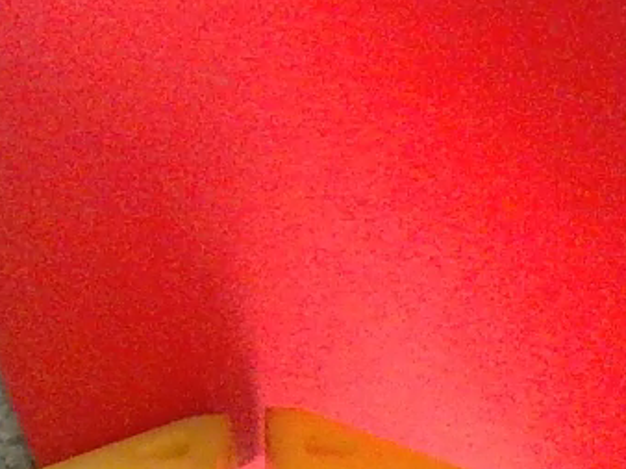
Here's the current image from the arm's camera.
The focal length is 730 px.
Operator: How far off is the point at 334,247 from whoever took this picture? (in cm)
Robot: 9.0 cm
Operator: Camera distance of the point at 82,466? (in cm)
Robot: 7.3 cm
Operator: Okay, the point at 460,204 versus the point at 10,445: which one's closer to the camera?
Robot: the point at 10,445
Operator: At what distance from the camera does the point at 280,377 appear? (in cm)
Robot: 9.2 cm
